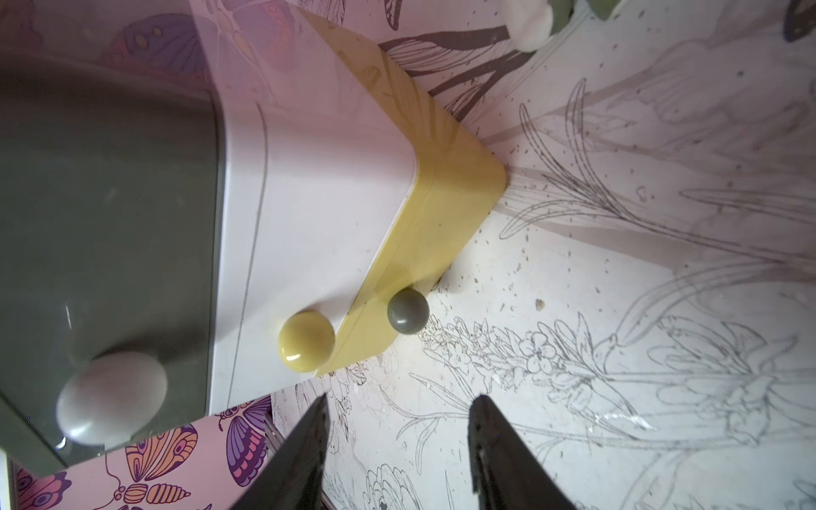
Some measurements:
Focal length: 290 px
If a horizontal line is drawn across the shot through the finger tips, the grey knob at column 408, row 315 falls above it.
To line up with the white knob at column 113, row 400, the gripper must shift left.
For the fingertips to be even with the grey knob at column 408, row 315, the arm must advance 8.4 centimeters.
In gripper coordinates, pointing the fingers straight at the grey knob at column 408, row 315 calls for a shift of 0.3 centimeters to the right and 2.8 centimeters down.
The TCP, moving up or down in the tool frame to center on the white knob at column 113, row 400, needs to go 0.2 centimeters up.
